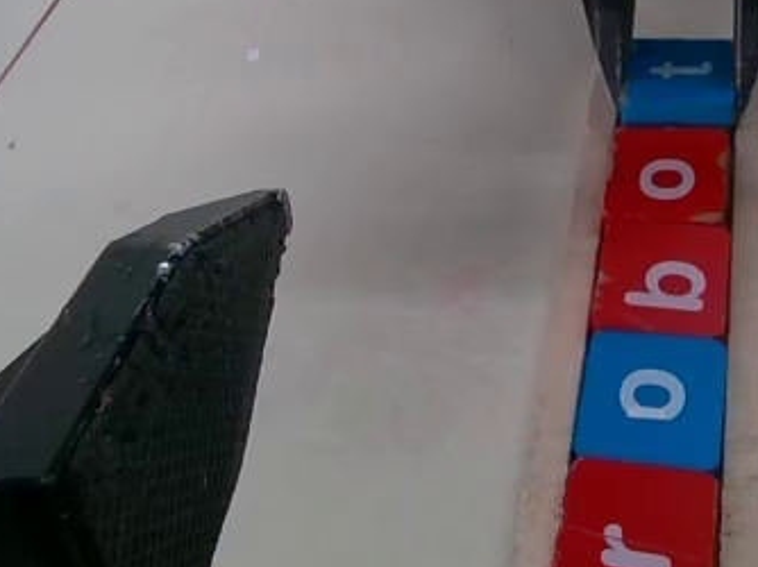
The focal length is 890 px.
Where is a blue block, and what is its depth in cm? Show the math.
Location: (652, 400)
Edge pixels: (582, 393), (723, 406)
Size in the image = sqrt((723 - 582)^2 + (406 - 393)^2) = 142 px
True size: about 3.0 cm
Depth = focal length * true size / size in the image = 890 * 3.0 / 142 = 18.8 cm
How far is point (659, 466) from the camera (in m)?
0.18
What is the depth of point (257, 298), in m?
0.09
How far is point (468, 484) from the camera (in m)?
0.19
